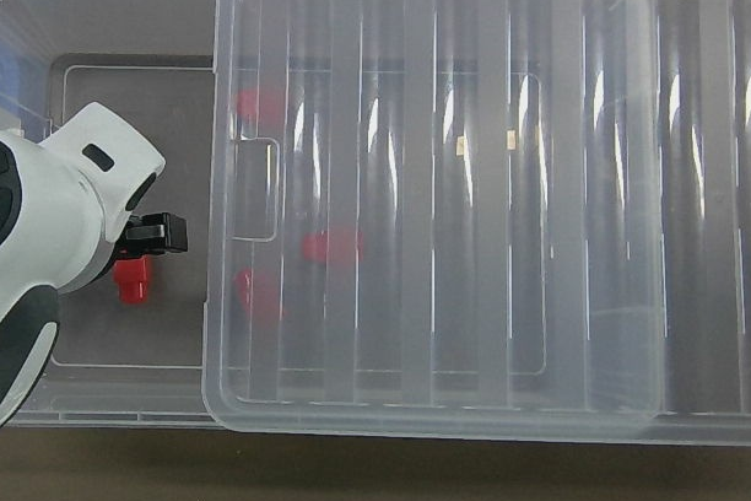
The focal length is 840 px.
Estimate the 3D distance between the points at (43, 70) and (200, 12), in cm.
17.4
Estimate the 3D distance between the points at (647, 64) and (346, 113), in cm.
25.2
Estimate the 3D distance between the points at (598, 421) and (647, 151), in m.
0.220
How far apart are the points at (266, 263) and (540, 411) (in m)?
0.246
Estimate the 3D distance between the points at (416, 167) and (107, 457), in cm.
42.5
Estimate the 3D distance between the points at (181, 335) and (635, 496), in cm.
47.7
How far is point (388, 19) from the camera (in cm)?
70.3
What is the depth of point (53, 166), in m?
0.447
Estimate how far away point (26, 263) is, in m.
0.433
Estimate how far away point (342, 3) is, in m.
0.702
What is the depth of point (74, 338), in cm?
84.4
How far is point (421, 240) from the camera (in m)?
0.678
